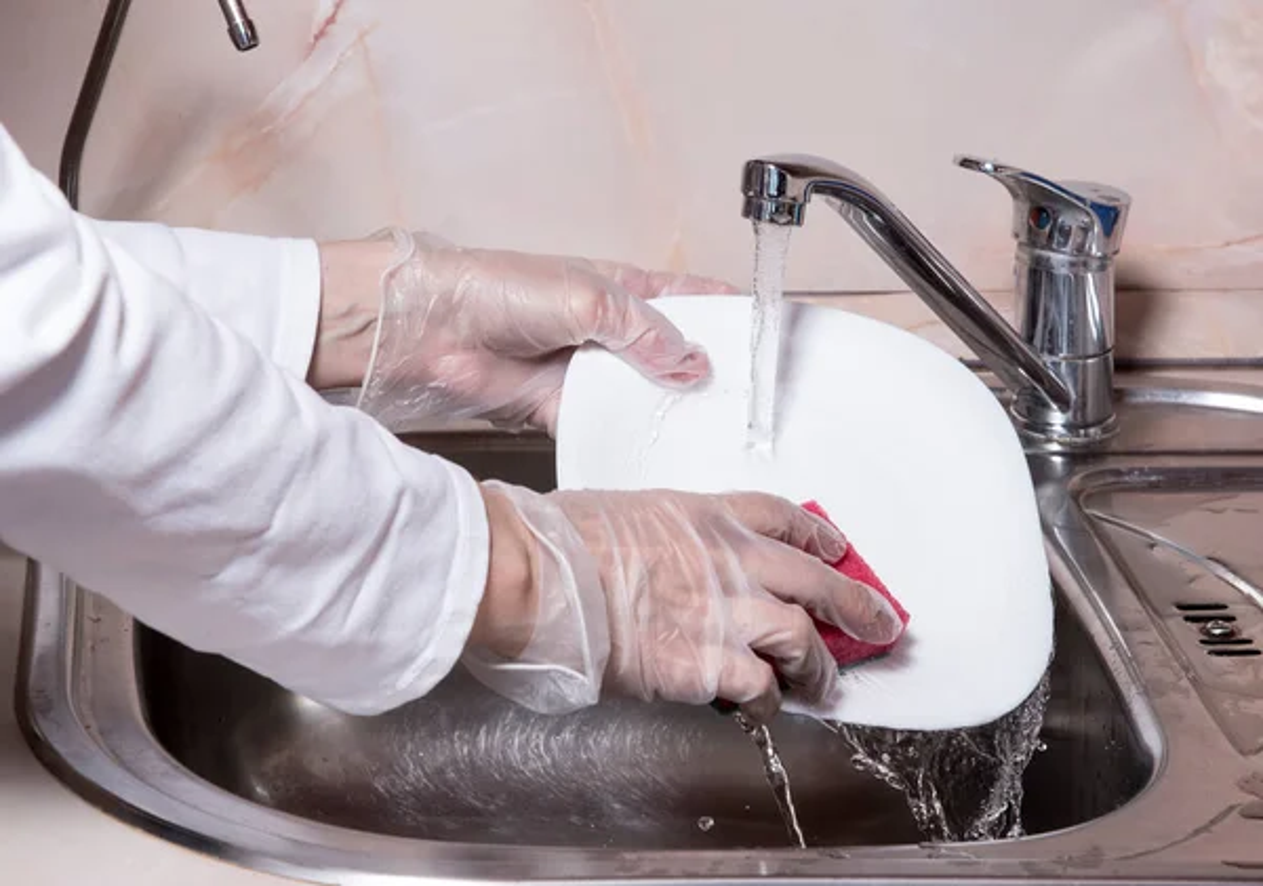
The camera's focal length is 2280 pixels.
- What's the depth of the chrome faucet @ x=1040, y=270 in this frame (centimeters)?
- 115.6 cm
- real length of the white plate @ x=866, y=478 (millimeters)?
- 266 mm
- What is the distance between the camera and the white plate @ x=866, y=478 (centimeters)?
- 111.2 cm
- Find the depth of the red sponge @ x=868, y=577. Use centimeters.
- 102.0 cm
